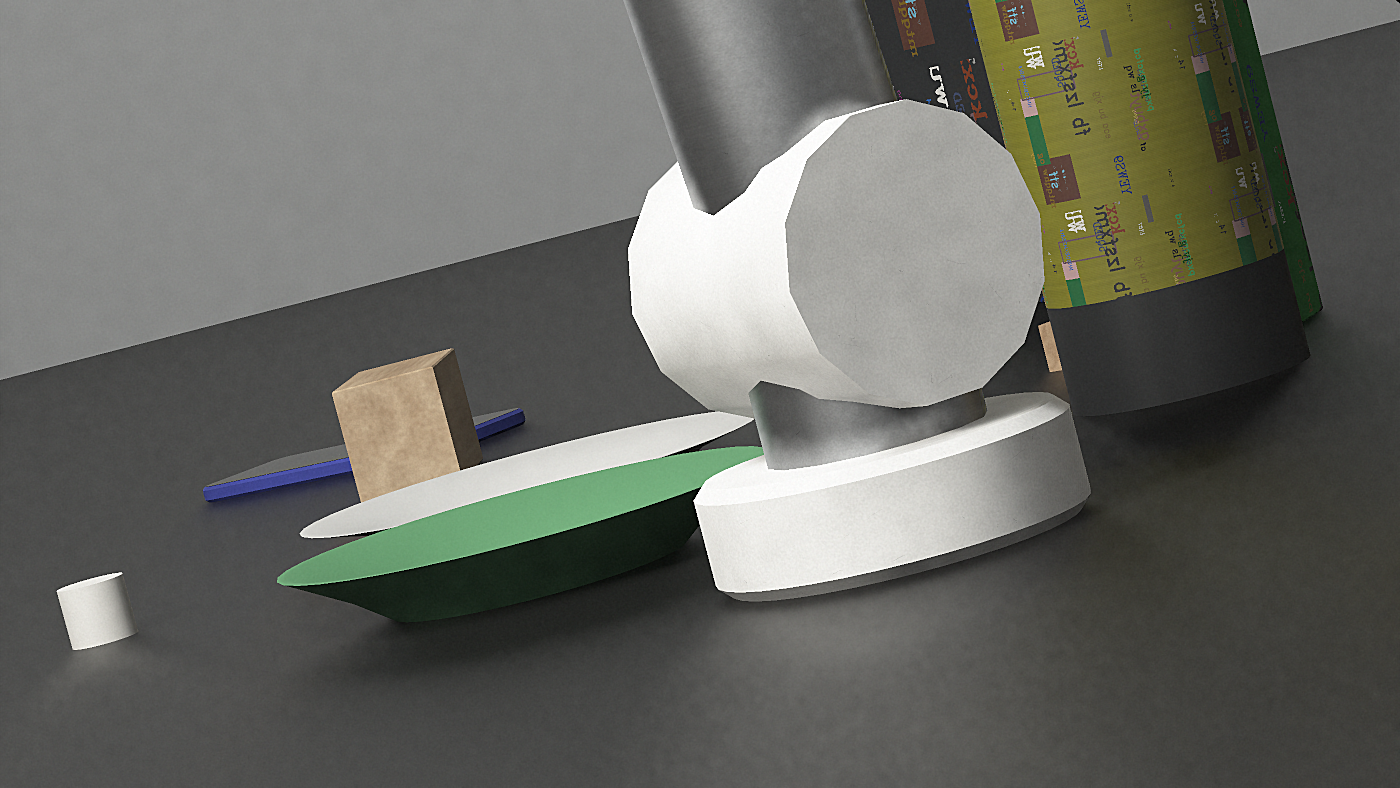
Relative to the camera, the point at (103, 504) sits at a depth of 7.6 ft.
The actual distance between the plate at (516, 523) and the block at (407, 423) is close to 1.2 ft.
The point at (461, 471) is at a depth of 5.9 ft.
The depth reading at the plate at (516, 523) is 5.1 ft.
